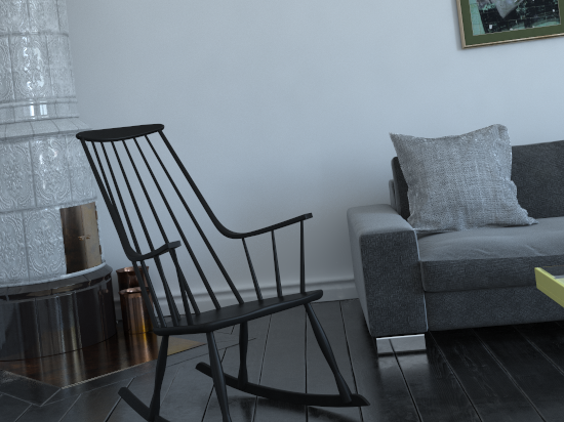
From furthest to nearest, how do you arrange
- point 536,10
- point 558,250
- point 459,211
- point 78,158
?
point 536,10 > point 78,158 > point 459,211 > point 558,250

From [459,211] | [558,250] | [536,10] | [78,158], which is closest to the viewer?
[558,250]

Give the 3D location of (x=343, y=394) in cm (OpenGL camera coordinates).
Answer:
(19, -58, -300)

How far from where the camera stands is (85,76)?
4.72 metres

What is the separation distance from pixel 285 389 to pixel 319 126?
5.77 ft

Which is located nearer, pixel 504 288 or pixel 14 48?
pixel 504 288

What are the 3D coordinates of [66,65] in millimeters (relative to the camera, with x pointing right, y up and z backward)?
(-1058, 713, -4320)

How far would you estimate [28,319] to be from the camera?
13.6 ft

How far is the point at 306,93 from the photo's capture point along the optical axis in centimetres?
470

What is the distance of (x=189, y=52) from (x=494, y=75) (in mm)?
1575

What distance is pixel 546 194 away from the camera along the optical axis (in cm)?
428

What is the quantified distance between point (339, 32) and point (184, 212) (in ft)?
4.10

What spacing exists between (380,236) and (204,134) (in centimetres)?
146

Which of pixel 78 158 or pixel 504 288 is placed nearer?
pixel 504 288

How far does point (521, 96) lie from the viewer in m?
4.68

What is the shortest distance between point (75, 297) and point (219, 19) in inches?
63.3

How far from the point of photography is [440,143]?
416cm

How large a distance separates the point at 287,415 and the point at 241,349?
307 mm

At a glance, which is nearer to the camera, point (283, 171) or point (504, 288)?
point (504, 288)

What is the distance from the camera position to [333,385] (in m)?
3.33

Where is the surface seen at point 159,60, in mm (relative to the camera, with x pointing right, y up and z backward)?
(-647, 793, -4699)

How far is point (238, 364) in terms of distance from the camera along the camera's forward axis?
374 cm

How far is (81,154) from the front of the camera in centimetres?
431
